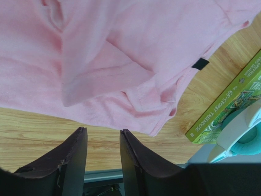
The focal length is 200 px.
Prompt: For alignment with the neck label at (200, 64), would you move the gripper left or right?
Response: right

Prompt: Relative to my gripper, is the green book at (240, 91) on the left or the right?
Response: right

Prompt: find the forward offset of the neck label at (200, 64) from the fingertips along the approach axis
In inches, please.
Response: 4.8

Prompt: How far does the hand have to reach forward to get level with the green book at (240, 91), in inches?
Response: 5.8

